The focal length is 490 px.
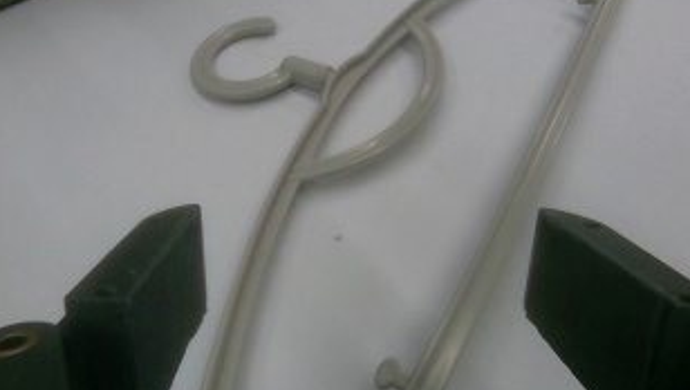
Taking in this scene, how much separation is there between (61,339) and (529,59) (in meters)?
0.24

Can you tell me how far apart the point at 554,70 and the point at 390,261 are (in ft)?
0.43

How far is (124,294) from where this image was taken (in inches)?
2.61

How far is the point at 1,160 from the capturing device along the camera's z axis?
230 mm

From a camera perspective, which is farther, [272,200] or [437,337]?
[272,200]

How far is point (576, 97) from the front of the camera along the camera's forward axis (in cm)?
23.1

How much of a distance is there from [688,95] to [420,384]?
18.2cm

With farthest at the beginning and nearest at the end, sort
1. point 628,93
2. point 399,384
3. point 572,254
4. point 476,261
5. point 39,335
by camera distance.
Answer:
point 628,93 > point 476,261 > point 399,384 > point 572,254 > point 39,335

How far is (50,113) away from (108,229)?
8.8cm

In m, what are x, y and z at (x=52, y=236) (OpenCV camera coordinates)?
(-0.127, 0.018, 0.204)

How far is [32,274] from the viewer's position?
0.19 meters

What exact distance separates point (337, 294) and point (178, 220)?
0.332 ft

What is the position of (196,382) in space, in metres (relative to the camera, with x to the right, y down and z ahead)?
(-0.053, 0.066, 0.167)

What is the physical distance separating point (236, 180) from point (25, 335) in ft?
0.50

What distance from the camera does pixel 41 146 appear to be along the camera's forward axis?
0.23 meters

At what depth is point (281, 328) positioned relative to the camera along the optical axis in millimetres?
176

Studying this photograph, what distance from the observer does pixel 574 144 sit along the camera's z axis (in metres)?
0.22

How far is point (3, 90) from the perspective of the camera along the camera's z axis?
258mm

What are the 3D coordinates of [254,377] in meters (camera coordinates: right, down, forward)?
(-0.032, 0.064, 0.166)

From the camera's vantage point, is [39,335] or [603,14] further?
[603,14]

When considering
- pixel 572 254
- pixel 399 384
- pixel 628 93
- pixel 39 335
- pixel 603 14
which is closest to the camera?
pixel 39 335

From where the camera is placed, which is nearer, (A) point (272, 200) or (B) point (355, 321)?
(B) point (355, 321)

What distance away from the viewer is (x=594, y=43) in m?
0.25
